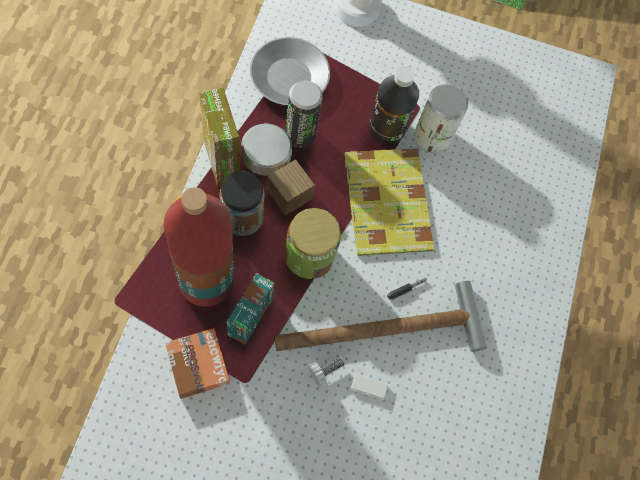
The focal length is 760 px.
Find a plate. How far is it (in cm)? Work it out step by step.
Pixel: (287, 67)
Endpoints: (253, 82), (324, 55)
Size in the image = sqrt((324 - 253)**2 + (82 - 55)**2) = 76 px
Actual size ~ 13.8 cm
Depth = focal length * actual size / size in the image = 760 * 13.8 / 76 = 138.0 cm
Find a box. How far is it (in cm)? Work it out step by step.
Pixel: (197, 363)
Endpoints: (189, 336), (204, 390)
Size in the image = sqrt((204 - 189)**2 + (390 - 336)**2) = 56 px
Actual size ~ 8.4 cm
Depth = focal length * actual size / size in the image = 760 * 8.4 / 56 = 114.0 cm
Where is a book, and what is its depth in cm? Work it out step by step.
Pixel: (388, 202)
Endpoints: (351, 206), (425, 197)
Size in the image = sqrt((425 - 351)**2 + (206 - 197)**2) = 75 px
Actual size ~ 12.7 cm
Depth = focal length * actual size / size in the image = 760 * 12.7 / 75 = 128.7 cm
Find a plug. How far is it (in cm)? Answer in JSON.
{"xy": [404, 289], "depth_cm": 122.3}
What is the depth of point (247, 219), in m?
1.177
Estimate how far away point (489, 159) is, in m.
1.340
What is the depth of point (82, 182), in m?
2.071
